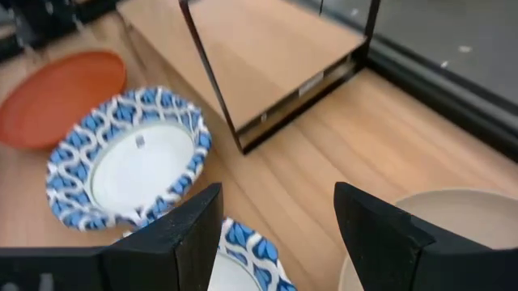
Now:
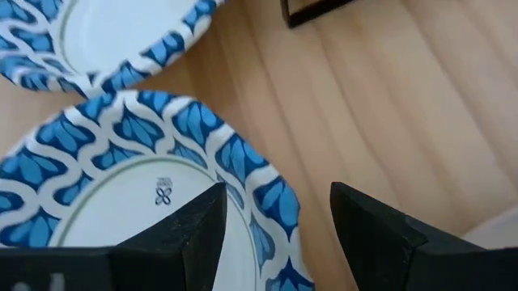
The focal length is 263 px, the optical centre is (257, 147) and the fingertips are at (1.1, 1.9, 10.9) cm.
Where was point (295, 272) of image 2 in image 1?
[284, 281]
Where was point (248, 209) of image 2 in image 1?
[250, 262]
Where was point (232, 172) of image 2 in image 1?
[237, 243]
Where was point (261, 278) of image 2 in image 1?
out of view
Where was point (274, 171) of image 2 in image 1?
[259, 235]
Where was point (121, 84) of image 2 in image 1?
[158, 211]
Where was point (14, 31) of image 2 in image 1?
[67, 195]
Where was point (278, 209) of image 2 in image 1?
[266, 252]
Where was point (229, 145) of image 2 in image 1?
[233, 229]
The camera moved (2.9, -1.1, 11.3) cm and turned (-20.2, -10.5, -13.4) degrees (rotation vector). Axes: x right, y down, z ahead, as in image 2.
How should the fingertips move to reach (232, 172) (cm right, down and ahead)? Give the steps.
In image 1: (237, 243)
Lens distortion: small
Without the rotation = (237, 243) rotated by (20.2, 10.5, 13.4) degrees = (275, 146)
Parallax in x = 275 - 232 = 43 px
Pixels from centre = 275 - 257 = 18 px
Depth = (focal length × move right - pixels from centre × move ahead) / parallax = (263 × 2.9 - 18 × 11.3) / 43 = (762.7 - 203.4) / 43 = 559.3 / 43 = 13.0 cm
Right of the camera = (x - centre x) × depth / focal length = (232 - 257) × 13.0 / 263 = -1.2 cm
Down from the camera = (y - centre y) × depth / focal length = (172 - 147) × 13.0 / 263 = 1.2 cm
Offset = (right, down, depth) - fingertips = (-1.2, 1.2, 13.0) - (1.1, 1.9, 10.9) = (-2.3, -0.7, 2.1) cm
Between the fingers? no
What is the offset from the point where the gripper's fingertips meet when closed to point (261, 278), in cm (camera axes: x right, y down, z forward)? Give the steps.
In image 1: out of view, so can't triangulate
Depth ≈ 13.1 cm
Right of the camera = (x - centre x) × depth / focal length = (261 - 257) × 13.1 / 263 = 0.2 cm
Down from the camera = (y - centre y) × depth / focal length = (278 - 147) × 13.1 / 263 = 6.5 cm
Offset = (right, down, depth) - fingertips = (0.2, 6.5, 13.1) - (1.1, 1.9, 10.9) = (-0.9, 4.6, 2.2) cm
Between the fingers? no
